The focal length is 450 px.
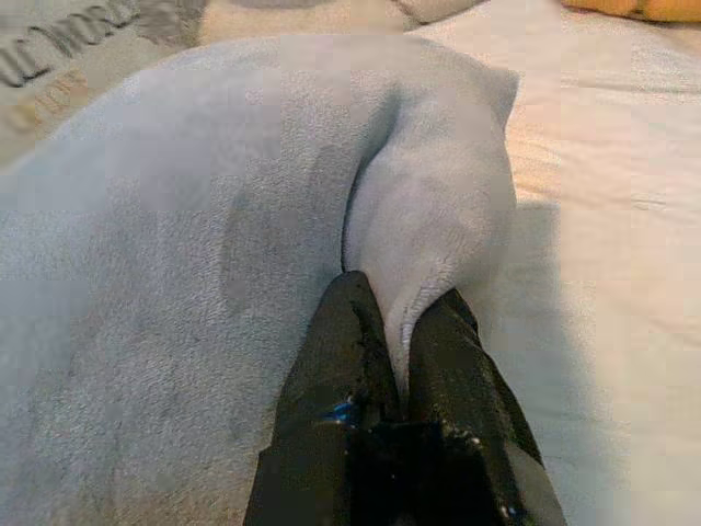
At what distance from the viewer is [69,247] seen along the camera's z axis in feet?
0.31

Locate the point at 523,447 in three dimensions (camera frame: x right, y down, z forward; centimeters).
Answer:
(2.3, 2.6, 6.0)

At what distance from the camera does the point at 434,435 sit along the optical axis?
61 mm

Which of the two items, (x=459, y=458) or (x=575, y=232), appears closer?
(x=459, y=458)

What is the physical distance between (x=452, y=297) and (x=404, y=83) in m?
0.08

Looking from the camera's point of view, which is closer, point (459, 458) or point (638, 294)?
point (459, 458)

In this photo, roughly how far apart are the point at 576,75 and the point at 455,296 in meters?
0.57

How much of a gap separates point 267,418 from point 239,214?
0.146 ft

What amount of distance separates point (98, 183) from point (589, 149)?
16.80 inches

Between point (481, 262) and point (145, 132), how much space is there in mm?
94

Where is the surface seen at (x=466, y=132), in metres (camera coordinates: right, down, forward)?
(0.031, -0.035, 0.123)

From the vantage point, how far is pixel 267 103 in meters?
0.12

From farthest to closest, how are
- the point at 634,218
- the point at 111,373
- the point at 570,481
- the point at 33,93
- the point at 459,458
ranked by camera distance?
the point at 33,93 > the point at 634,218 > the point at 570,481 > the point at 111,373 > the point at 459,458

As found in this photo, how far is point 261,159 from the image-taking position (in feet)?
0.35

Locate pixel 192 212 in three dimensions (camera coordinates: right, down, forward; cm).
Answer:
(-3.6, -1.1, 9.9)

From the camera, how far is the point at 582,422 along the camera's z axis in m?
0.24

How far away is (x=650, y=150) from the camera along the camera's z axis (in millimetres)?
380

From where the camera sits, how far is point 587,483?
217 millimetres

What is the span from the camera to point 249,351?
8.7cm

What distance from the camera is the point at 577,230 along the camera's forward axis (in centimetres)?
34.2

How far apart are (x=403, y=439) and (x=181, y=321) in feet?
0.17

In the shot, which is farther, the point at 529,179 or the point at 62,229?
the point at 529,179

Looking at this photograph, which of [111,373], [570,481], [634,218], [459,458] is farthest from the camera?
[634,218]
